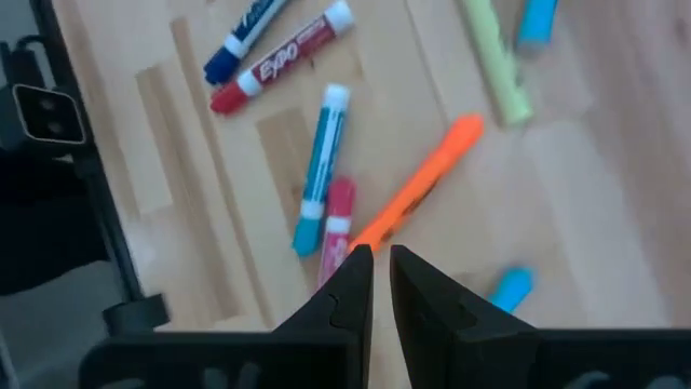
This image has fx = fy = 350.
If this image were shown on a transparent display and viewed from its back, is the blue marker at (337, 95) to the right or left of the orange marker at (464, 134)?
Right
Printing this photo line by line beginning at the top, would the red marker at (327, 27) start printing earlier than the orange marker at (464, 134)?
Yes
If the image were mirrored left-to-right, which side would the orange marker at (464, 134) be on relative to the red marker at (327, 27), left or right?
Left
